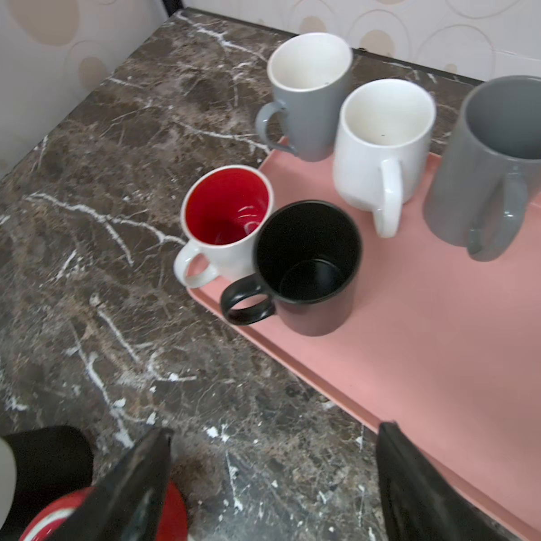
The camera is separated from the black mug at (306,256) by 30 centimeters.
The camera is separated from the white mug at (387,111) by 30 centimeters.
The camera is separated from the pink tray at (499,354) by 26 centimeters.
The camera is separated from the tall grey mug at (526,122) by 24 centimeters.
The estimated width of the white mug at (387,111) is 8 centimeters.
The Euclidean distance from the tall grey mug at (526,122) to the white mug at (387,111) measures 11 centimeters.
